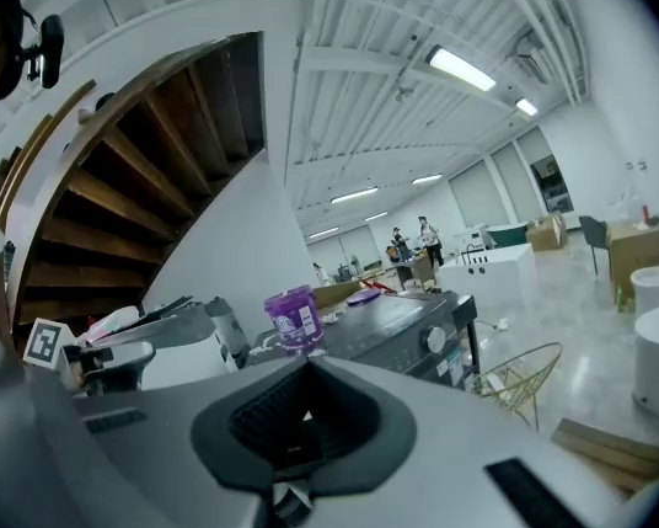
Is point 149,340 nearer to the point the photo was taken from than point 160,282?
Yes.

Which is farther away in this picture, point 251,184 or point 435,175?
Point 435,175.

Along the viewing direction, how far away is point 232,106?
100 centimeters.

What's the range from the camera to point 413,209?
538 centimeters.

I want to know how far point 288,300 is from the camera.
51 centimeters.

